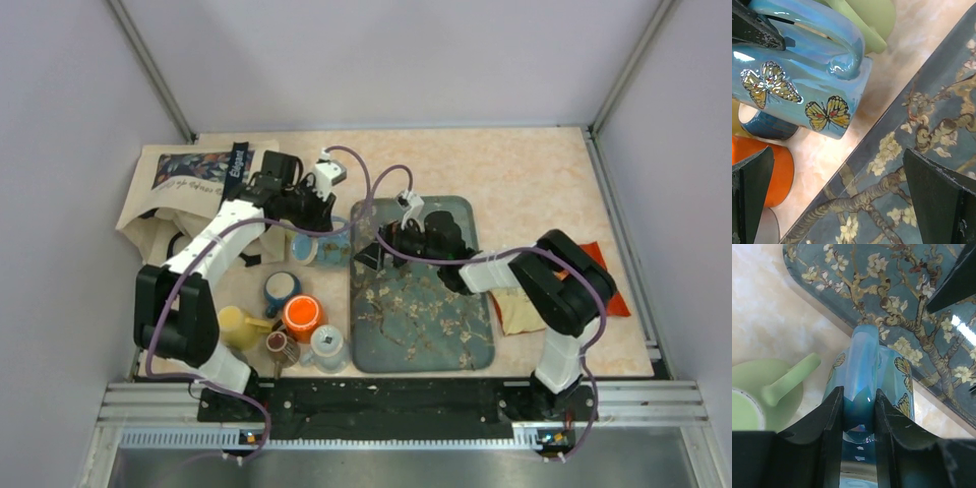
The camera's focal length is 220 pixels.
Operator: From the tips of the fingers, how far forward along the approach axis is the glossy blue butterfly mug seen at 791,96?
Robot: Around 0.045 m forward.
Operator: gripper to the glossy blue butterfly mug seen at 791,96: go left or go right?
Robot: Left!
